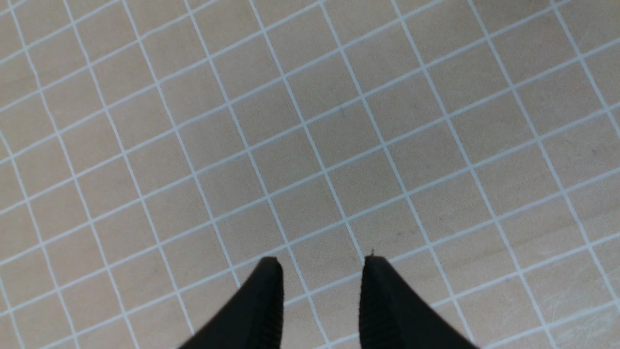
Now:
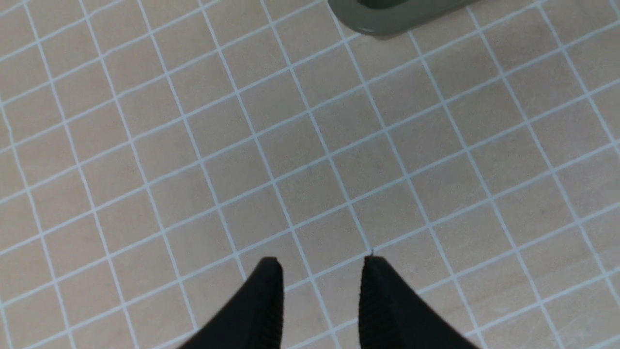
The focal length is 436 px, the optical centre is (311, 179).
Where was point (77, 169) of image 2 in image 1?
[104, 113]
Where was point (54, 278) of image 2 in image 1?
[86, 223]
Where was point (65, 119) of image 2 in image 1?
[89, 62]
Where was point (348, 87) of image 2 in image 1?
[384, 21]
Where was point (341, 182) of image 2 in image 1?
[375, 124]
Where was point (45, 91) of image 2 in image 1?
[68, 34]
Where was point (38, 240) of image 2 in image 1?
[69, 186]
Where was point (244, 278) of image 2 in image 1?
[275, 223]
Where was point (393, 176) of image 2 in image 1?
[431, 117]
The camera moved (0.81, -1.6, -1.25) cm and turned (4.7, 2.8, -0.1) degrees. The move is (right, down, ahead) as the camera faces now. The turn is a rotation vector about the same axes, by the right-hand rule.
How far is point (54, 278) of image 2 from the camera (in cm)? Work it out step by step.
In image 1: (86, 223)
Lens distortion: small
With the camera's turn undone = (86, 223) rotated by (-4.7, -2.8, 0.1) degrees = (55, 261)
Disparity in y = 261 - 278 = -17 px
Pixels from centre = 261 - 179 = 82 px
Depth = (focal length * move down - pixels from centre * move ahead) / disparity = (436 * (-1.6) - 82 * (-1.25)) / (-17) = (-697.6 - (-102.5)) / (-17) = -595.1 / (-17) = 35.0 cm
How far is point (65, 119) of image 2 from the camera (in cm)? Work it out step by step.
In image 1: (89, 62)
Lens distortion: small
With the camera's turn undone = (89, 62) rotated by (-4.7, -2.8, 0.1) degrees = (66, 97)
Disparity in y = 97 - 119 = -22 px
Pixels from centre = 97 - 179 = -82 px
Depth = (focal length * move down - pixels from centre * move ahead) / disparity = (436 * (-1.6) - (-82) * (-1.25)) / (-22) = (-697.6 - 102.5) / (-22) = -800.1 / (-22) = 36.4 cm
